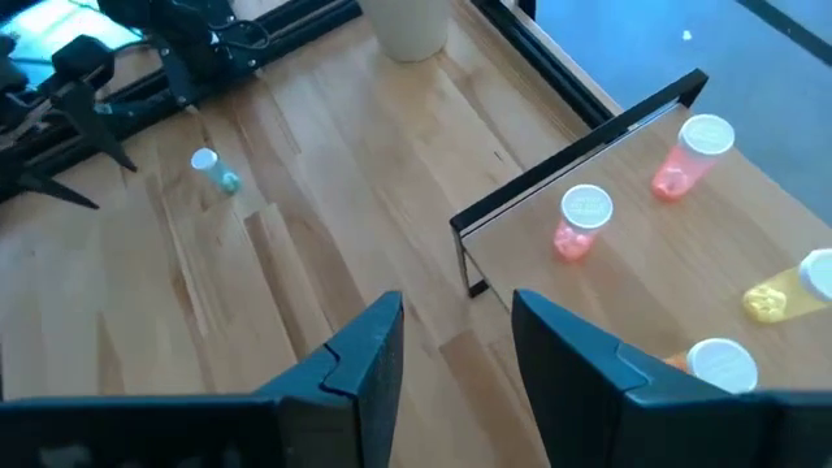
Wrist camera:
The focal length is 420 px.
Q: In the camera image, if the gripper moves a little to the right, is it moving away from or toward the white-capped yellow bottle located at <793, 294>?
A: toward
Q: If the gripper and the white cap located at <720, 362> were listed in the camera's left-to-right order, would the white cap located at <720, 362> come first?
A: no
